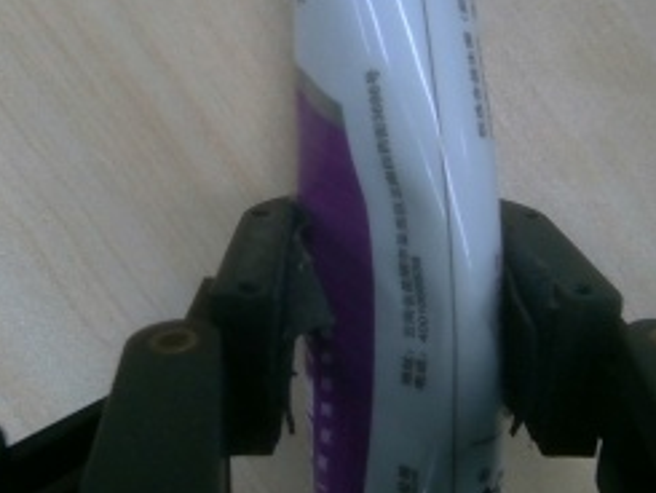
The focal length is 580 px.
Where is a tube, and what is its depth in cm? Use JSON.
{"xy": [400, 204], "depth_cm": 7.3}
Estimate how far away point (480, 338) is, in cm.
7.4
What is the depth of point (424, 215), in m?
0.07
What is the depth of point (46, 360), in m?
0.12
